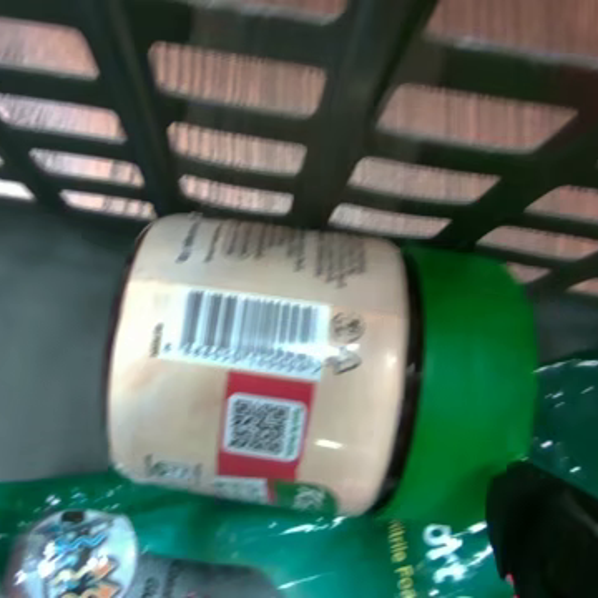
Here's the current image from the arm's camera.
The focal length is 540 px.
<question>My fingers vs the basket at (258, 83): how far apart, left to right?</question>
<answer>Right 0.3 cm</answer>
<question>Give the fingertip-relative position of the jar at (241, 359), gripper frame.</question>
<answer>Right 0.1 cm / up 1.7 cm / forward 1.7 cm</answer>
<question>How far is the basket at (258, 83) beyond where the jaws currently end, along the gripper axis?</question>
<answer>~1.7 cm</answer>
